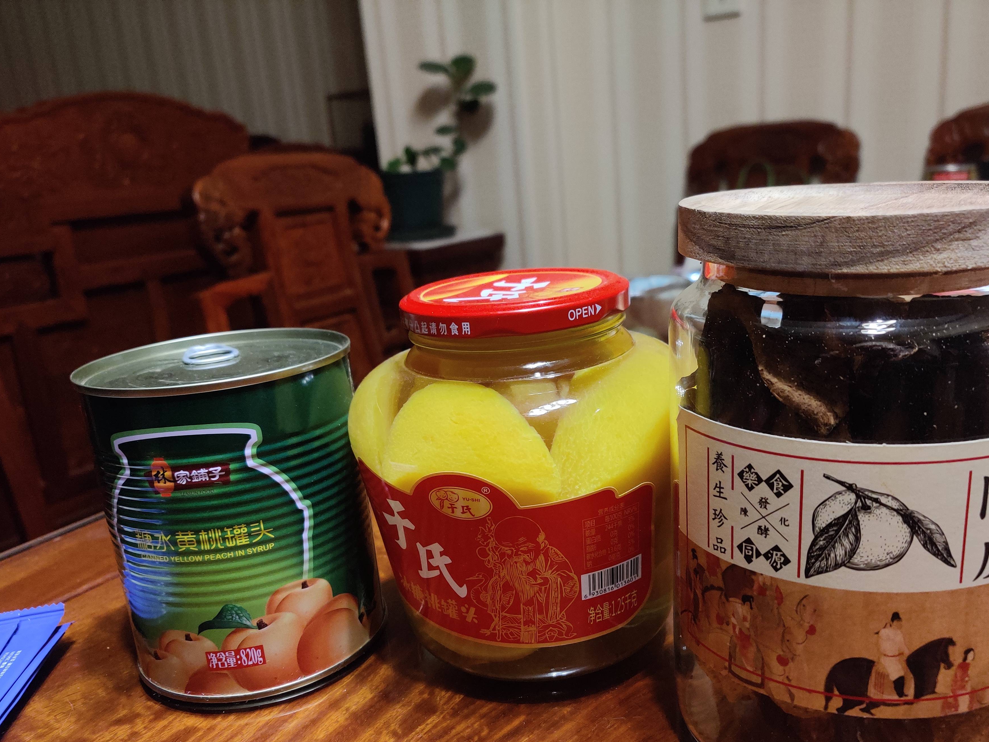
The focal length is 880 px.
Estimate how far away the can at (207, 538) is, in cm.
35.8
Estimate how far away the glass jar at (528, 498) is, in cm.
35.6
